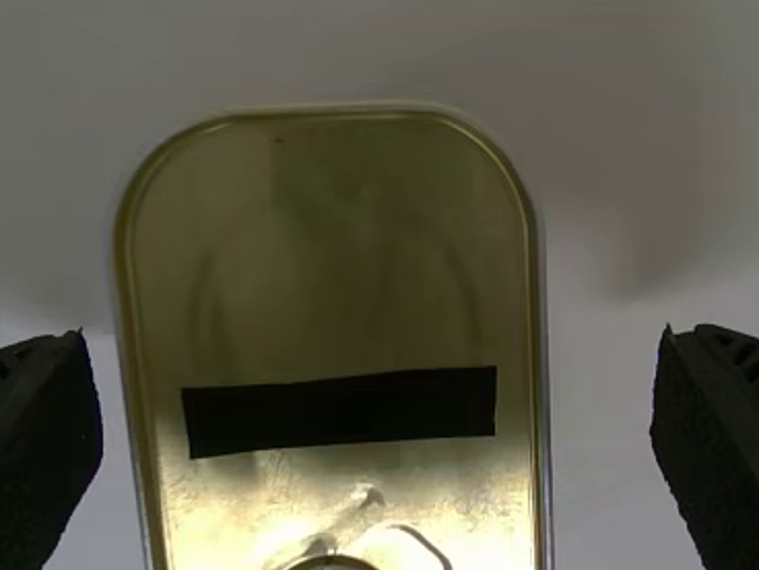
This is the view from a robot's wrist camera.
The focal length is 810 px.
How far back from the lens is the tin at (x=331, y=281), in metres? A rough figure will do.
I'd estimate 0.11 metres.
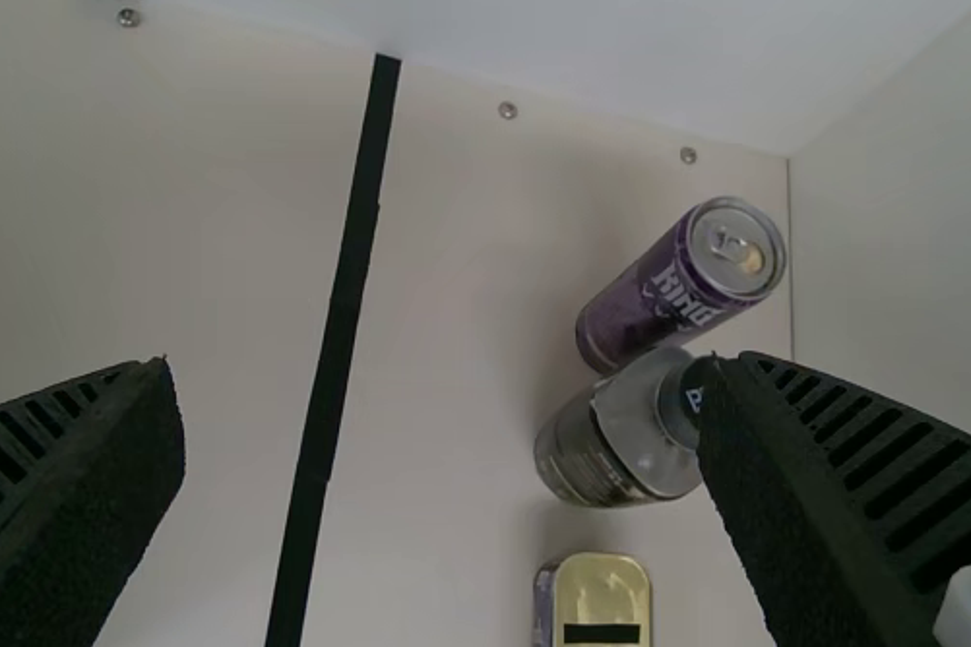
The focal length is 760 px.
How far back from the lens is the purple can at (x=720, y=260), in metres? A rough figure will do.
I'd estimate 0.36 metres.
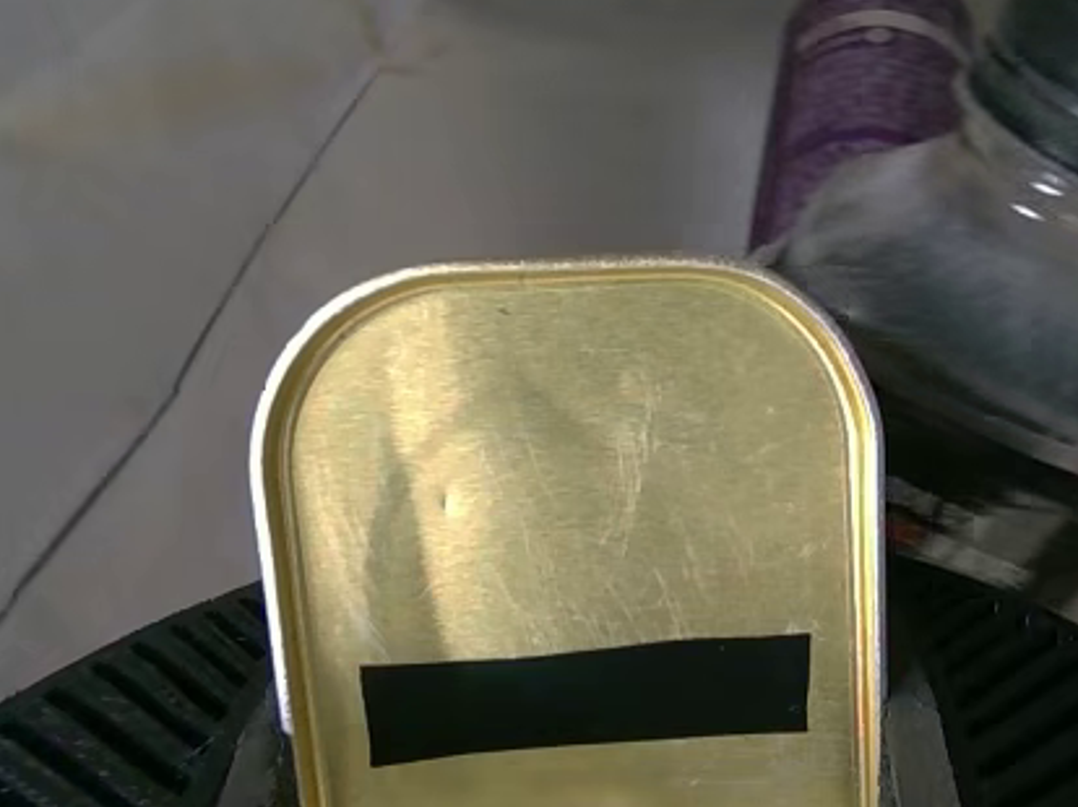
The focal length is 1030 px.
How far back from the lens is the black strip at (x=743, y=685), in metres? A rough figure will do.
I'd estimate 0.09 metres.
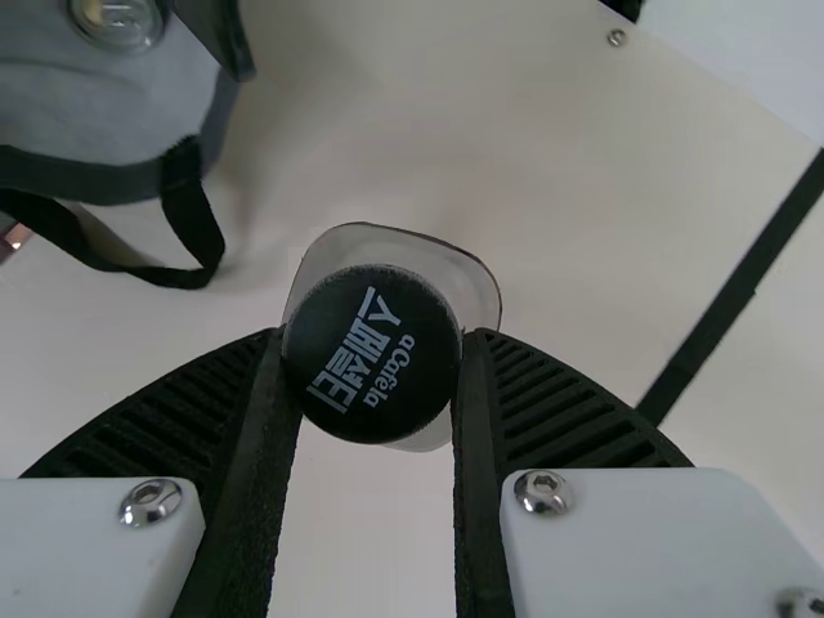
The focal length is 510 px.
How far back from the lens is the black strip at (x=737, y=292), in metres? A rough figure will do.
I'd estimate 0.33 metres.
